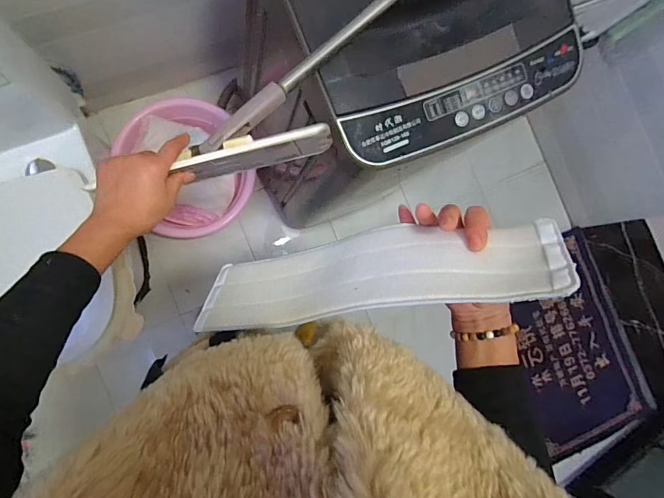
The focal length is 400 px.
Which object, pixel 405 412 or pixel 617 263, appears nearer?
pixel 405 412

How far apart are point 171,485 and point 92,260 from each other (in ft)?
0.85

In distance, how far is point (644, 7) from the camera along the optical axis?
1.13 metres

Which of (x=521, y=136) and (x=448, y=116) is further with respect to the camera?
(x=521, y=136)

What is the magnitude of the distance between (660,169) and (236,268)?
53.88 inches

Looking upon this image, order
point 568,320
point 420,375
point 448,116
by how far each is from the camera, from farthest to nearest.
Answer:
point 568,320
point 448,116
point 420,375

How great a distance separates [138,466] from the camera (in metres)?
0.21

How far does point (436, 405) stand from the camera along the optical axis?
0.955 feet

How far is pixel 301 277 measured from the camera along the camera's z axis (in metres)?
0.46

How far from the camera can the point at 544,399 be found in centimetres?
155.1

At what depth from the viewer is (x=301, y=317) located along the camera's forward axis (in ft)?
1.36

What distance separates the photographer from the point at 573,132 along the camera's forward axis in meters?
1.45

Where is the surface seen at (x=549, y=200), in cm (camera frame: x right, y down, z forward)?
(86.8, -19.6, 168.3)

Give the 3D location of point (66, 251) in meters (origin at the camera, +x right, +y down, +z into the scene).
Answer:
(-0.264, 0.003, 0.372)

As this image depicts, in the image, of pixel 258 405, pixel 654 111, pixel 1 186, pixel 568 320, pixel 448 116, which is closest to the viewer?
pixel 258 405

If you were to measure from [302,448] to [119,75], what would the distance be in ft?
4.15

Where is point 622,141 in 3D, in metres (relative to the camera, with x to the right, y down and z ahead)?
(0.905, -0.339, 1.332)

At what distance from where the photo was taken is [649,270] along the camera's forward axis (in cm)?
168.8

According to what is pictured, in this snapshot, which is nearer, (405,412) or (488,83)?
(405,412)

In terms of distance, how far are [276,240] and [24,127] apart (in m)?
0.78

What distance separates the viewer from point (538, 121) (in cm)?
156.6

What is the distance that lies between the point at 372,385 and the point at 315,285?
0.17 m

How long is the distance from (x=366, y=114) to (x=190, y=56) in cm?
88.0
